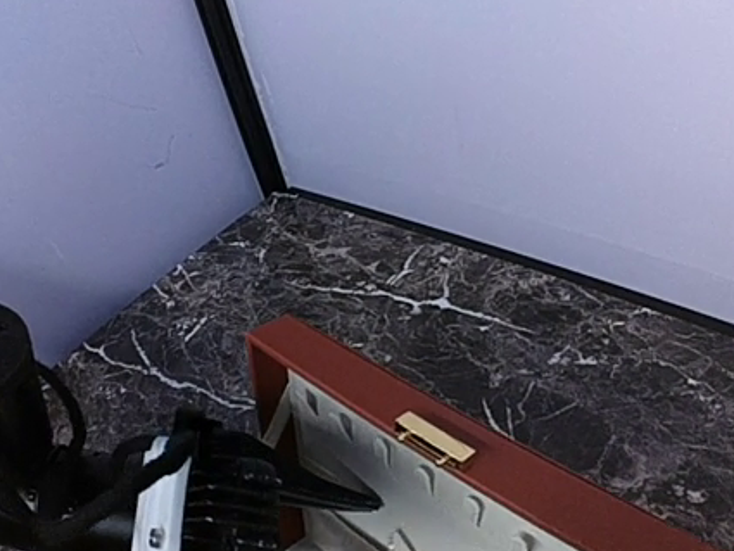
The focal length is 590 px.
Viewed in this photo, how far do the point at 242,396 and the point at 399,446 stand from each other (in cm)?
34.0

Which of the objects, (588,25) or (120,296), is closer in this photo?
(588,25)

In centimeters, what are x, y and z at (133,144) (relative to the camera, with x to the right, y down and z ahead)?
(-30.3, -17.0, 71.7)

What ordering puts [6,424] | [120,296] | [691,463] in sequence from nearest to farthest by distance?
1. [6,424]
2. [691,463]
3. [120,296]

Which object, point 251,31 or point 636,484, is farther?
point 251,31

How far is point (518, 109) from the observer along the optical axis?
20.97 inches

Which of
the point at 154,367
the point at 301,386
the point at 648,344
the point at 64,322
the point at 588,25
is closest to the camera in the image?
the point at 301,386

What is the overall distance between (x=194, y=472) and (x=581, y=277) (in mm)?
500

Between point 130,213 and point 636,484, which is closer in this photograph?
point 636,484

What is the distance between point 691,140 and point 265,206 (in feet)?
1.87

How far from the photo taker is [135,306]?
70.9 centimetres

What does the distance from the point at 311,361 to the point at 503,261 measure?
0.40m

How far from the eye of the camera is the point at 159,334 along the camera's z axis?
653mm

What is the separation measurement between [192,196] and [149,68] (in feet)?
0.64

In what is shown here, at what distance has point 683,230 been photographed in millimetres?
484

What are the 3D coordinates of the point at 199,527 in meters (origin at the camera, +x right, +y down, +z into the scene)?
(-0.052, 0.077, 0.165)

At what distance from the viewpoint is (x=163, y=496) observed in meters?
0.18

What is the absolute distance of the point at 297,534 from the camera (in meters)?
0.36

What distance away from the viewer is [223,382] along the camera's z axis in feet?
1.88

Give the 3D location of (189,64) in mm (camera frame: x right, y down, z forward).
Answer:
(-241, -283, 741)

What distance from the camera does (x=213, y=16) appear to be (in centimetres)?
72.2

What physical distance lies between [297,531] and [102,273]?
0.51 metres

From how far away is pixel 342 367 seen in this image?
10.16 inches
